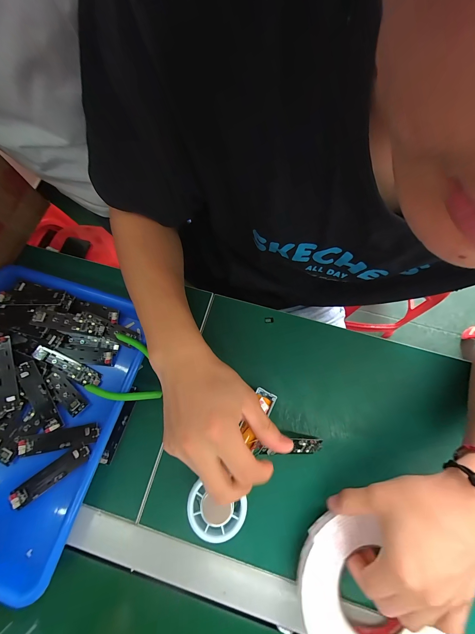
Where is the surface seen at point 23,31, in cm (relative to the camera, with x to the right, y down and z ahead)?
(-14.3, -19.0, 17.0)

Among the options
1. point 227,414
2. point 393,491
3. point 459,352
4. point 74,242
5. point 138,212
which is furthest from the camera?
point 459,352

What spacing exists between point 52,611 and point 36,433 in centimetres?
23.6

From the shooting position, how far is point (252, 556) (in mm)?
310

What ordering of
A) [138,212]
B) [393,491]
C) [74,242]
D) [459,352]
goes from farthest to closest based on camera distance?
[459,352], [74,242], [138,212], [393,491]

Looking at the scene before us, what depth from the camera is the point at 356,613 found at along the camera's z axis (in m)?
0.267

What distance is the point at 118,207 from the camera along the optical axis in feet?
0.953

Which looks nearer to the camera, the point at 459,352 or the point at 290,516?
the point at 290,516

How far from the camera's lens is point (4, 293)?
0.354 metres

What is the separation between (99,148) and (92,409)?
11.65 inches

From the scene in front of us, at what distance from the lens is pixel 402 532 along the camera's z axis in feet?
0.697

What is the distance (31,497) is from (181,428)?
247 mm

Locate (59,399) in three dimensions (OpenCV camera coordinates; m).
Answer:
(-0.229, 0.106, 0.326)

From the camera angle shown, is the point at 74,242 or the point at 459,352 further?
the point at 459,352

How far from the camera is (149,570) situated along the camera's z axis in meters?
0.285

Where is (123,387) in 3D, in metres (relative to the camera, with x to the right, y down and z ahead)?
(-0.149, 0.093, 0.332)

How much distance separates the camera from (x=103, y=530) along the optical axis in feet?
0.978

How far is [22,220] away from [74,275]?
0.387 feet

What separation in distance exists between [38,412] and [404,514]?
0.413 m

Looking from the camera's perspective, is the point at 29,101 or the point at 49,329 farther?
the point at 49,329

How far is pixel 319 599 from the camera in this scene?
293 millimetres

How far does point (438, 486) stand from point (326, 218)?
26.3 cm

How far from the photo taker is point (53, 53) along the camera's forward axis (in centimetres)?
19.1
